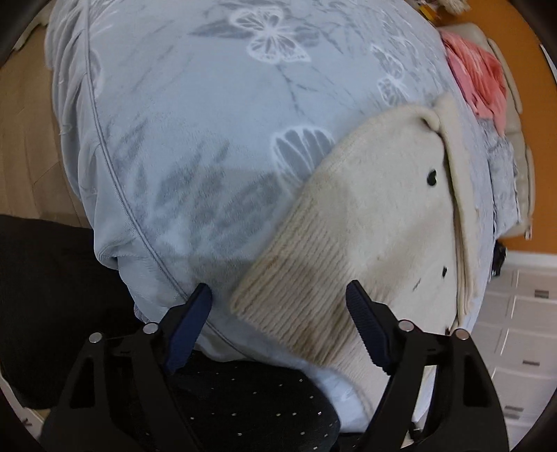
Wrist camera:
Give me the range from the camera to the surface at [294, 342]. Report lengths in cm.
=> 12.3
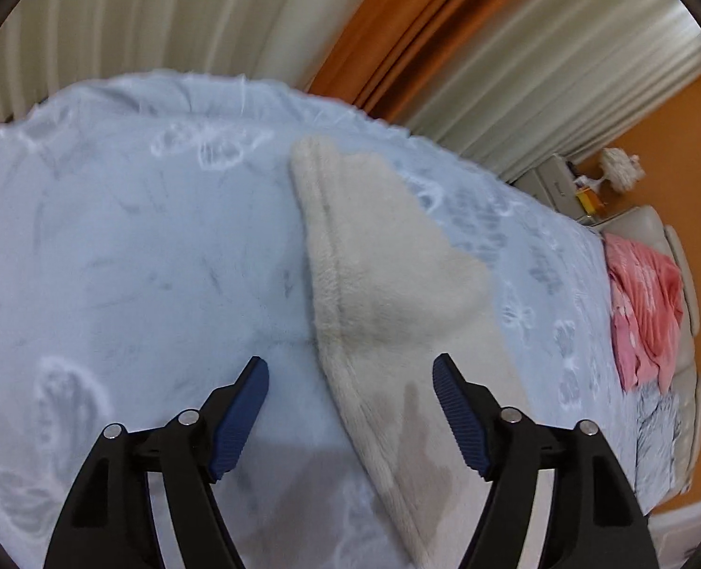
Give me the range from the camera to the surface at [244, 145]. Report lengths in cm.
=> 14.8
